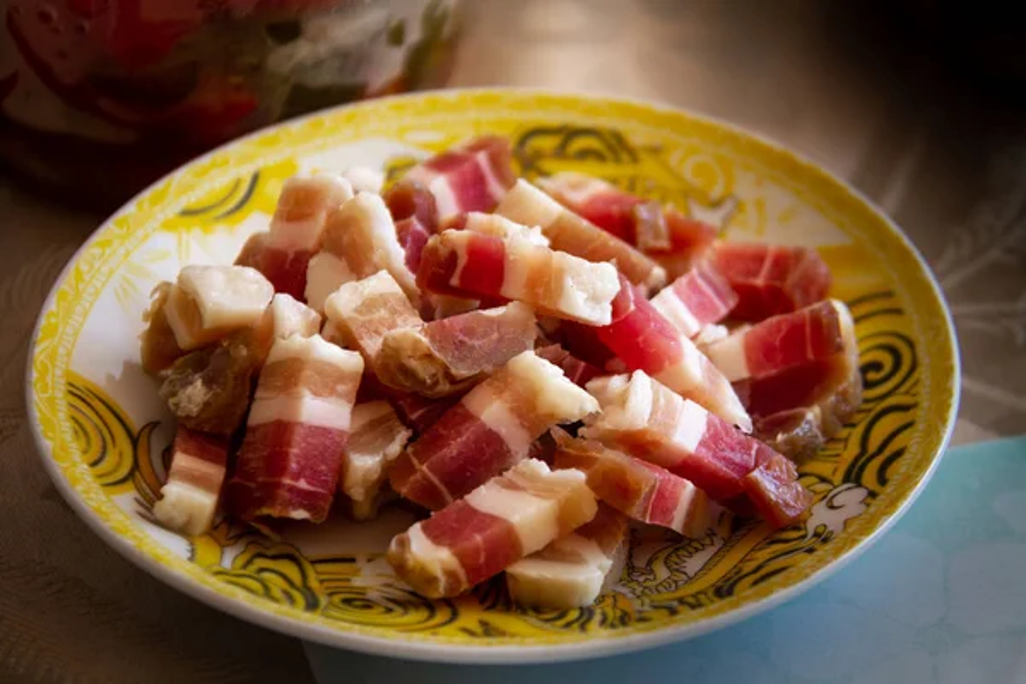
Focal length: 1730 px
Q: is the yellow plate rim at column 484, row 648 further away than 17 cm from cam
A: Yes.
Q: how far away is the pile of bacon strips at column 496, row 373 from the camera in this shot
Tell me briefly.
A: Roughly 35.3 cm.
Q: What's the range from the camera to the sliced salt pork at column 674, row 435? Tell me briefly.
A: The sliced salt pork at column 674, row 435 sits about 35.2 cm away.
